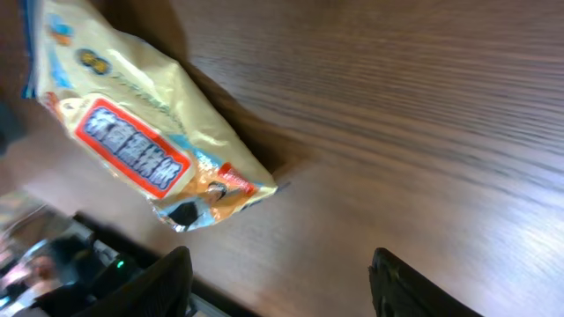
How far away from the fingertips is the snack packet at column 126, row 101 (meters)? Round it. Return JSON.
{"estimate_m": 0.18}
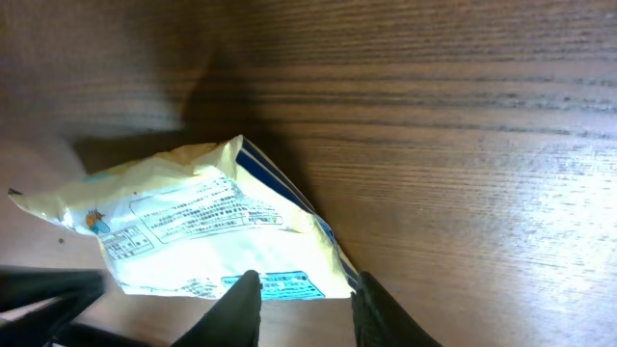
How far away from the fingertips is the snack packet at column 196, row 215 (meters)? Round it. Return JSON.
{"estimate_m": 0.09}
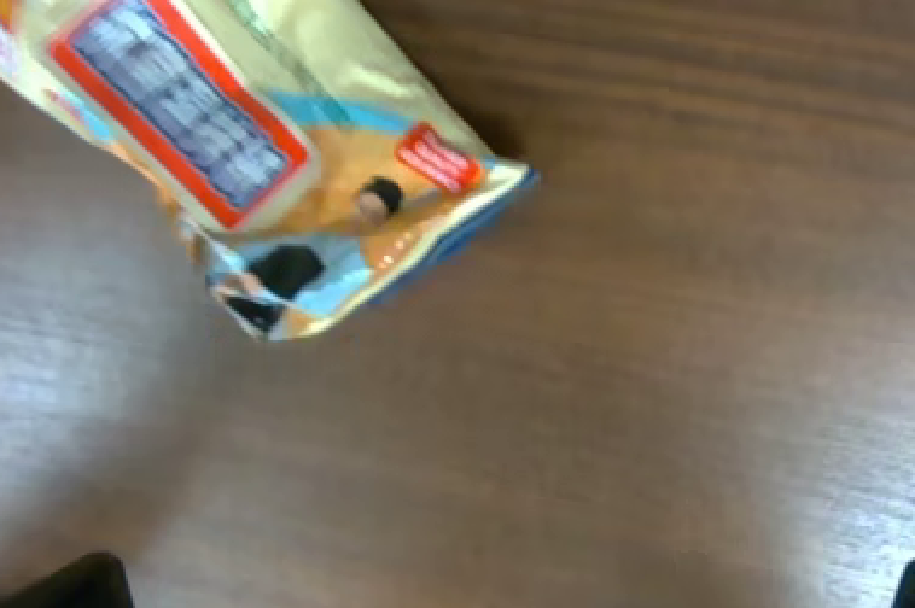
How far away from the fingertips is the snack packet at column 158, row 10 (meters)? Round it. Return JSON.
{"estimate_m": 0.25}
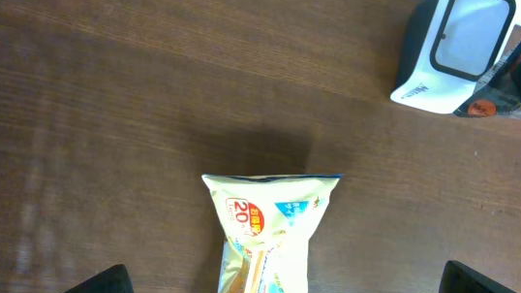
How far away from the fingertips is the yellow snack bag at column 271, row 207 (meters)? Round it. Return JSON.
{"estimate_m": 0.19}
